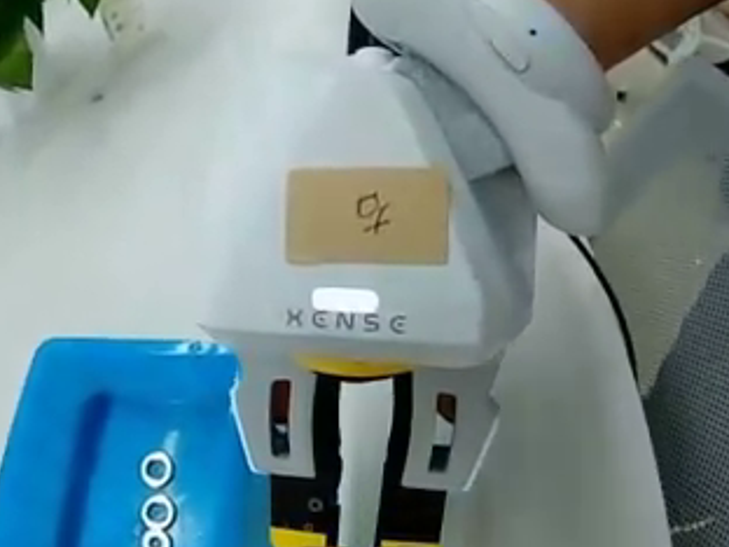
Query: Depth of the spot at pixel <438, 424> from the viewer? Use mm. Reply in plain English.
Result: The spot at pixel <438, 424> sits about 149 millimetres away.
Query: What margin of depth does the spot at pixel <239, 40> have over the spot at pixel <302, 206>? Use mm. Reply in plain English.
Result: Depth difference is 507 millimetres.
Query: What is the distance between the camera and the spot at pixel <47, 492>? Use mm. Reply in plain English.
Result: Approximately 198 millimetres.
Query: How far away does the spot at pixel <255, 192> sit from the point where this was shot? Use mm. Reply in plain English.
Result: Estimated at 80 millimetres.
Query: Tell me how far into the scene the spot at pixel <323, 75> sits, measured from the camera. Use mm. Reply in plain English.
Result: Estimated at 85 millimetres.
